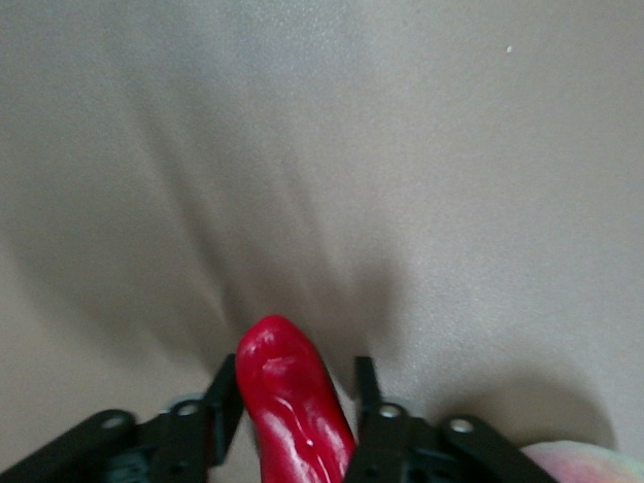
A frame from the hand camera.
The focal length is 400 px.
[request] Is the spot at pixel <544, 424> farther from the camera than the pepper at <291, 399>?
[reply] yes
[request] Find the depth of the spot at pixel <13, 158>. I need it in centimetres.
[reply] about 14.1 centimetres
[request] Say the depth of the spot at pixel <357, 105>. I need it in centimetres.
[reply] about 13.6 centimetres
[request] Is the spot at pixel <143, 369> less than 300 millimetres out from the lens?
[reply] yes
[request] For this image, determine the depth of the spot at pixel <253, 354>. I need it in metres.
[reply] about 0.131 metres
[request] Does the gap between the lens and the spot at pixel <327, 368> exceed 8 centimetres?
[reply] yes
